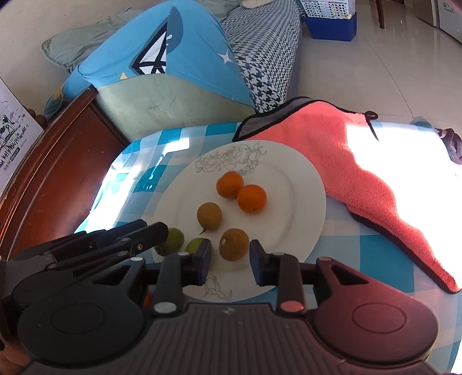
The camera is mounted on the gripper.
Could you tell me the width of the orange seen at <252, 196>?
[a] 16 millimetres [b] 29 millimetres

[b]

Any idea how wide the orange-green fruit seen at <209, 213> is?
[a] 27 millimetres [b] 98 millimetres [c] 52 millimetres

[a]

camera to the plate distance pls
[a] 199 millimetres [b] 131 millimetres

[a]

